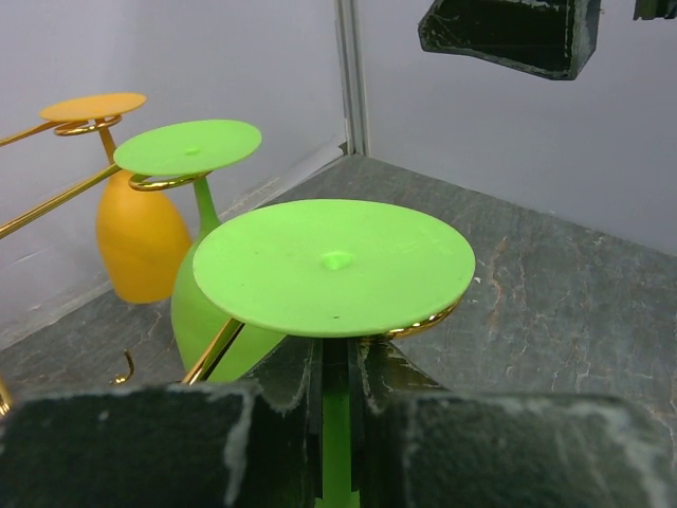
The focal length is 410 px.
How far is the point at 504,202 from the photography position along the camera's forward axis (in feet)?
2.101

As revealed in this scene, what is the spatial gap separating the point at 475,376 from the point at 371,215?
326 millimetres

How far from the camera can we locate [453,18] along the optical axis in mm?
173

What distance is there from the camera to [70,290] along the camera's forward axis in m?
0.541

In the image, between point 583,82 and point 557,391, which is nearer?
point 557,391

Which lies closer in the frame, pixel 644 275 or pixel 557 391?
pixel 557 391

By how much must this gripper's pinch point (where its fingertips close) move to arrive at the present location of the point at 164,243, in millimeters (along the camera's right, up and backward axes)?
(-152, 27, -202)

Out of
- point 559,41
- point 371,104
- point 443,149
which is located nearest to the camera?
point 559,41

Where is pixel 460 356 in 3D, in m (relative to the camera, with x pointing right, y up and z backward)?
(0.120, -0.107, -0.428)

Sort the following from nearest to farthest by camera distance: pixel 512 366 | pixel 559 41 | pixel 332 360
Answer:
pixel 332 360
pixel 559 41
pixel 512 366

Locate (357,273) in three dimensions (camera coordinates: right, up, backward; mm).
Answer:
(3, -5, -107)

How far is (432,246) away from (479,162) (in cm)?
64.1

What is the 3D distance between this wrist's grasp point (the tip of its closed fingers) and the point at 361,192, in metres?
0.579

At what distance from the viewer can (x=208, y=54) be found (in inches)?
22.50

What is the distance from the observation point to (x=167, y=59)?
533mm

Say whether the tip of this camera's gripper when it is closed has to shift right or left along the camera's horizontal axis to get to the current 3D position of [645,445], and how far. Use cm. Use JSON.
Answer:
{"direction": "right", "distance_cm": 2.6}

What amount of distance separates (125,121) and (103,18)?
114 mm

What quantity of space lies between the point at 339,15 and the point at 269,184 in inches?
12.55

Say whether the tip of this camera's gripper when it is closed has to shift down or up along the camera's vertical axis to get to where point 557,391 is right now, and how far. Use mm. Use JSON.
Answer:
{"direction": "down", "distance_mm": 110}

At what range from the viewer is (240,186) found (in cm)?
69.6

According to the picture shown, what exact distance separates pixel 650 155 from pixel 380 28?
1.492 ft

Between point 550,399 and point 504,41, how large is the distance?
0.168 m

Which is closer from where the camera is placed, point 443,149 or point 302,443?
point 302,443

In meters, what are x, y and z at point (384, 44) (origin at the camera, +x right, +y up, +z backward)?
(0.068, 0.361, -0.711)

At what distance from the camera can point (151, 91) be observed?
1.743 ft

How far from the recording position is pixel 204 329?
23.2 cm

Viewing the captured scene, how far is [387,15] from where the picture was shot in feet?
2.221
